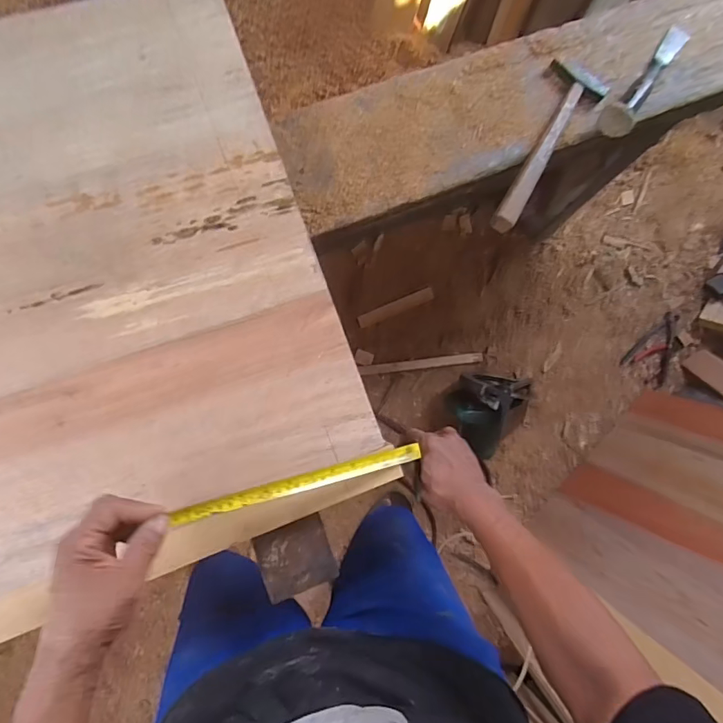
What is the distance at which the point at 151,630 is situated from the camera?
1.114m

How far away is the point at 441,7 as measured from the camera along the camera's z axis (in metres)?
1.034

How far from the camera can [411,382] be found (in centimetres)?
121.9

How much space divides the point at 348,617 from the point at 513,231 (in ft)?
3.307

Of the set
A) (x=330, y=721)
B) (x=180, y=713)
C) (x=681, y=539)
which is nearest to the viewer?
(x=330, y=721)

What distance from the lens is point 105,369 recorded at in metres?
0.510

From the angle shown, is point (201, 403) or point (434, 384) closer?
point (201, 403)

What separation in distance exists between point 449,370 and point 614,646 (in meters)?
0.893

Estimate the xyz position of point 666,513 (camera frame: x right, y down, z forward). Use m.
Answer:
(0.697, 0.348, 1.062)

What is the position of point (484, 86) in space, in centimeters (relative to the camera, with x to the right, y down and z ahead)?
(17.4, -39.0, 65.7)

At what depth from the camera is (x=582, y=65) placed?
680 millimetres

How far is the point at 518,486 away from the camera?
4.082 ft

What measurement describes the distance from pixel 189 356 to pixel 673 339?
1.272m

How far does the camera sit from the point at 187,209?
543mm

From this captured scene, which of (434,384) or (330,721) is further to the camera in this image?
(434,384)

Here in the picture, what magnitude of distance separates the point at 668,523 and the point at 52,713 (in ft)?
3.878

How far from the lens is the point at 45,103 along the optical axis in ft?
1.720

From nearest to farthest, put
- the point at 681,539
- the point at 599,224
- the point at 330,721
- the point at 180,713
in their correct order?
the point at 330,721 → the point at 180,713 → the point at 681,539 → the point at 599,224

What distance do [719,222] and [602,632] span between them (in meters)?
1.283

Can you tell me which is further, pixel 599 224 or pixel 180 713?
pixel 599 224

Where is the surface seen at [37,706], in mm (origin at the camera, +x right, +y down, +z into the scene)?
(-227, 242, 326)

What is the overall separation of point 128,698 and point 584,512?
1157mm

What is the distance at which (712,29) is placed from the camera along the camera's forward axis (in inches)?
28.05
